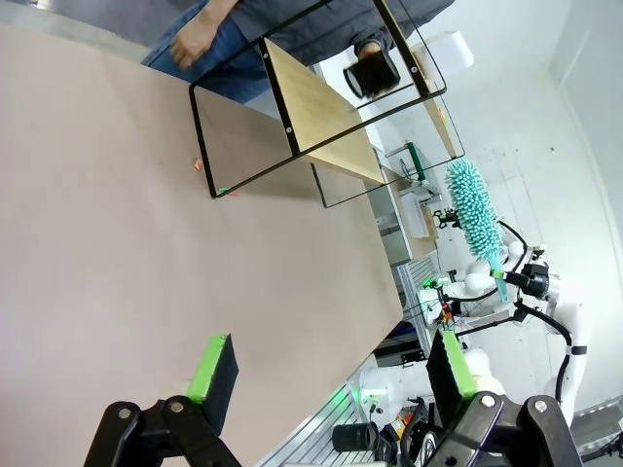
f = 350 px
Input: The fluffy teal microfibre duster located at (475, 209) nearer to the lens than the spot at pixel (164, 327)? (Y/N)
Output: N
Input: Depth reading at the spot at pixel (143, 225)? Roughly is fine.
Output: 0.40 m
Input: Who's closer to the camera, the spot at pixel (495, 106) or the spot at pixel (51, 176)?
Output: The spot at pixel (51, 176)
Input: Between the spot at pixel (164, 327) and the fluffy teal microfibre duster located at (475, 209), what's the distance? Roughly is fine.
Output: 0.75 m
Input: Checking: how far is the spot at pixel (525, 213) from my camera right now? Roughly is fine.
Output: 3.35 m
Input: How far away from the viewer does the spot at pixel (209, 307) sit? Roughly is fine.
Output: 0.46 m
